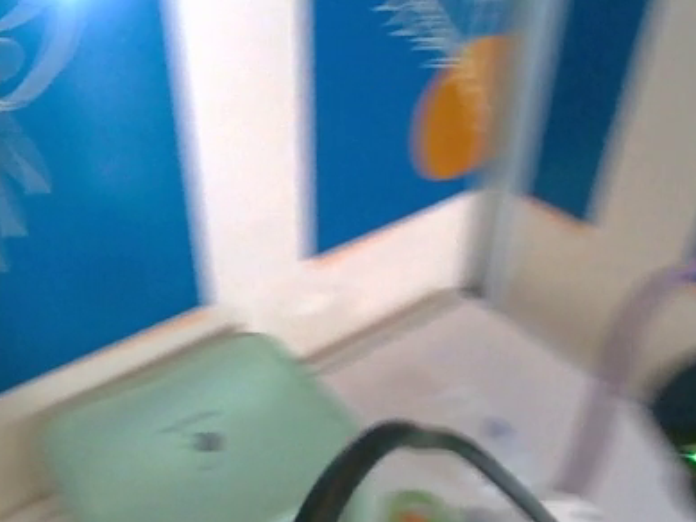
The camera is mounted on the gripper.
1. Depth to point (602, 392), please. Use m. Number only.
0.798
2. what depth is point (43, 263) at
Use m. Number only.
0.562
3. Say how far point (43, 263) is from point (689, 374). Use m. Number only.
0.474
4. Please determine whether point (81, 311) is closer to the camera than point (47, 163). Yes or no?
No
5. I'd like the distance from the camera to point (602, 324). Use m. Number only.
0.865
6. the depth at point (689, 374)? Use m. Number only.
0.292
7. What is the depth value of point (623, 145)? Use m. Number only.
0.769
